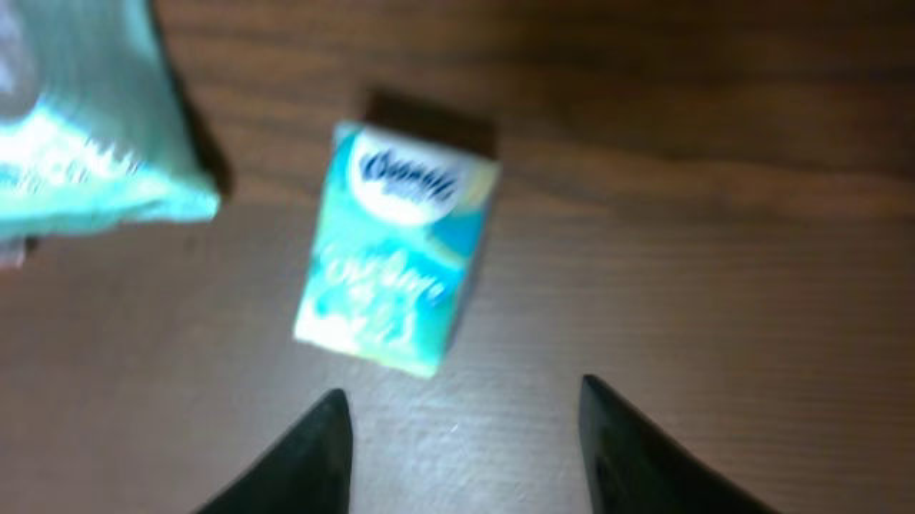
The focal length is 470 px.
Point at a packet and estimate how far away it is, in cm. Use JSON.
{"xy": [408, 186], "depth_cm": 14.1}
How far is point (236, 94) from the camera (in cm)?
16.9
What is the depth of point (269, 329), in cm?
18.6
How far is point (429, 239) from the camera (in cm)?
14.3
